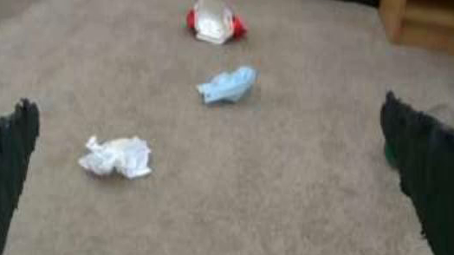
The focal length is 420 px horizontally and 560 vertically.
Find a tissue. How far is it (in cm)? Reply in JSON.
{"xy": [115, 158], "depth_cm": 60.8}
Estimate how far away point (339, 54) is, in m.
1.082
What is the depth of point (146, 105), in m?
0.808
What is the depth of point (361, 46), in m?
1.138
